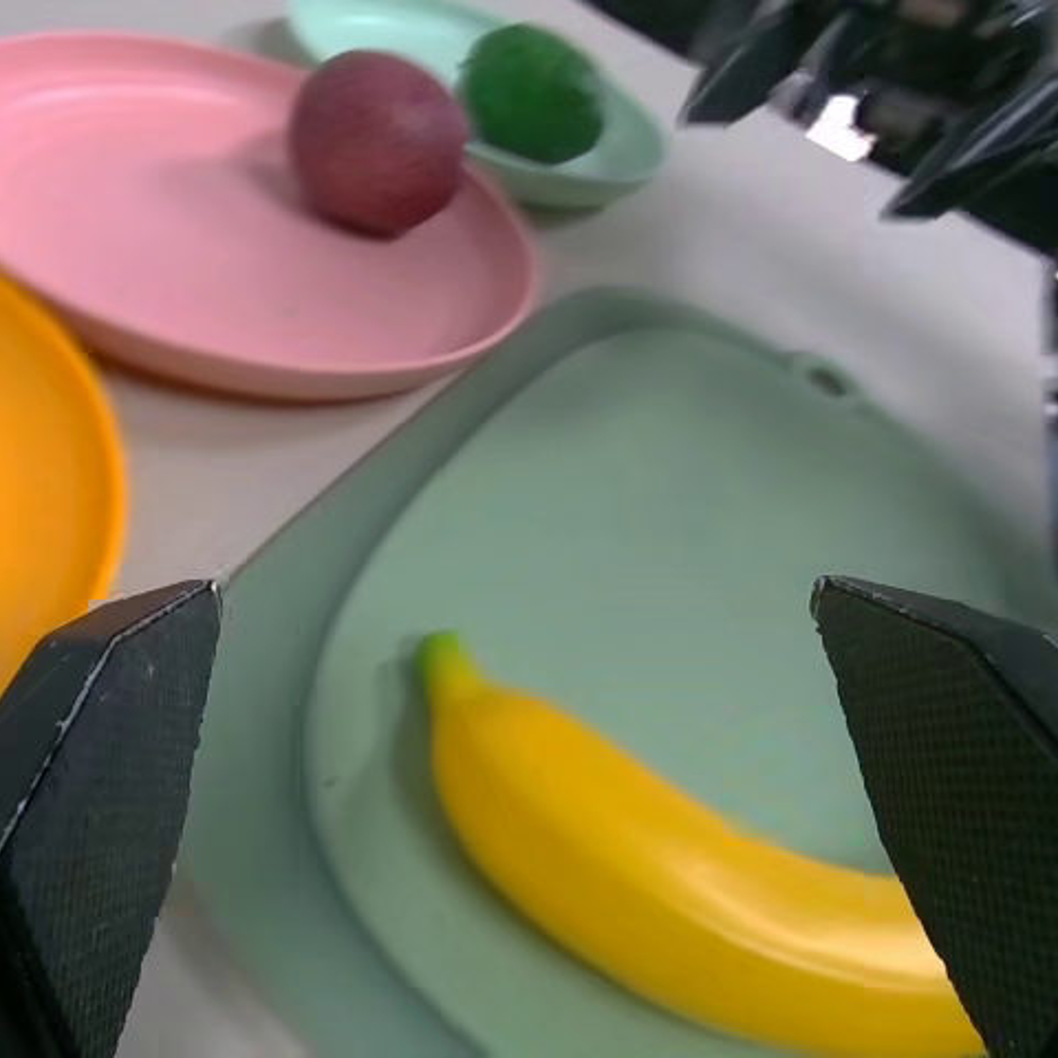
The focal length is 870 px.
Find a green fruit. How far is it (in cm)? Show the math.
Location: (532, 89)
Endpoints: (464, 69), (602, 115)
Apparent span = sqrt((602 - 464)^2 + (115 - 69)^2) = 145 px
True span: about 6.7 cm
Distance = focal length * true span / apparent span = 870 * 6.7 / 145 = 40.2 cm
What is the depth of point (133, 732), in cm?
7.5
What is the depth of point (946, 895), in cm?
7.5
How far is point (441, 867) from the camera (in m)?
0.159
